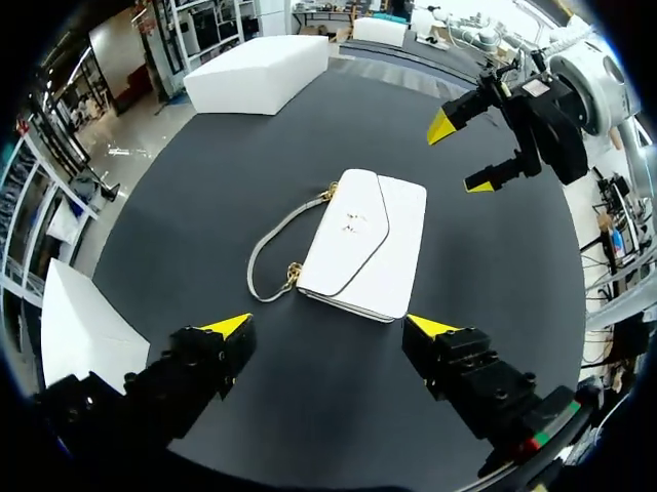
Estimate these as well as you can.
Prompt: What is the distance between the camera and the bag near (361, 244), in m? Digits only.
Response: 0.268

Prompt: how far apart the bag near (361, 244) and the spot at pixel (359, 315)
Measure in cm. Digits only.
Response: 10.0

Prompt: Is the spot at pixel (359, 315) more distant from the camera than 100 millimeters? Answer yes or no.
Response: yes

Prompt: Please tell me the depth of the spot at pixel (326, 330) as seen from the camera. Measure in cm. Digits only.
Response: 27.9

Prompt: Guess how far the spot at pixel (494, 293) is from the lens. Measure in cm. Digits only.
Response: 29.3

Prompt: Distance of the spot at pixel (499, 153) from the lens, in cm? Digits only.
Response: 45.5

